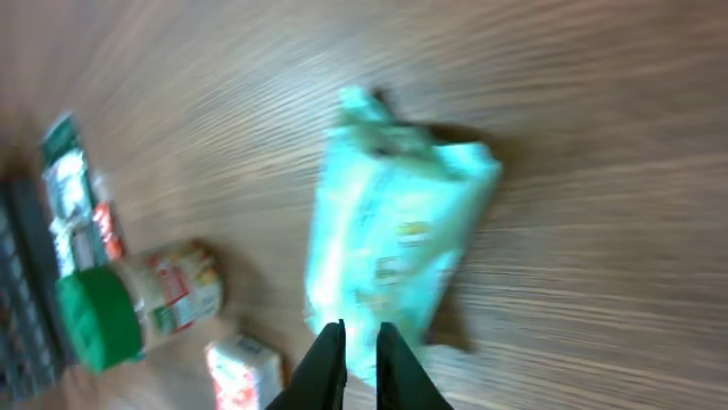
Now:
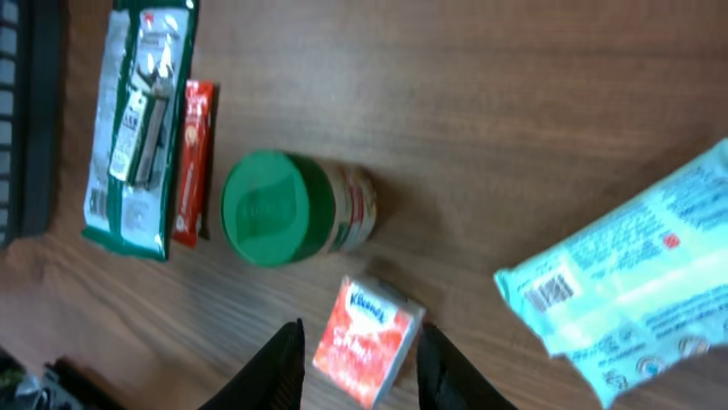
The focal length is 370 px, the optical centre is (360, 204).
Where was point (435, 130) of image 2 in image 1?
[222, 188]
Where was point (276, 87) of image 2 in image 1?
[137, 190]
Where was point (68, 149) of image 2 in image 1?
hidden
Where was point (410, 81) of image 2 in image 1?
[194, 152]
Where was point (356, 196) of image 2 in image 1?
[173, 276]
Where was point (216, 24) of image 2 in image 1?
[93, 154]
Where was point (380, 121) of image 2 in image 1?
[193, 194]
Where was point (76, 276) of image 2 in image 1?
[111, 386]
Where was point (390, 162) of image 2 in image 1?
[211, 227]
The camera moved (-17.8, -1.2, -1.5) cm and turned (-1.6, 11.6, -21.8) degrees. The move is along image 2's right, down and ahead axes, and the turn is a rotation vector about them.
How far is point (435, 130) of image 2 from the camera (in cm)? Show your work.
Match in image 1: (222, 188)
Lens distortion: small
Without the rotation = (222, 188) rotated by (1.6, -11.6, 21.8) degrees = (150, 105)
Shift in x = 150 - 435 = -285 px
Pixels from centre = 150 - 360 = -210 px
Depth = (focal length × move right - pixels from centre × move ahead) / shift = (370 × (-17.8) - (-210) × (-1.5)) / (-285) = (-6586 - 315) / (-285) = -6901 / (-285) = 24.2 cm
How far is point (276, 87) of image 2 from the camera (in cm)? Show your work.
Match in image 1: (137, 190)
Lens distortion: small
Without the rotation = (137, 190) rotated by (1.6, -11.6, 21.8) degrees = (48, 66)
Shift in x = 48 - 276 = -228 px
Pixels from centre = 48 - 360 = -312 px
Depth = (focal length × move right - pixels from centre × move ahead) / shift = (370 × (-17.8) - (-312) × (-1.5)) / (-228) = (-6586 - 468) / (-228) = -7054 / (-228) = 30.9 cm
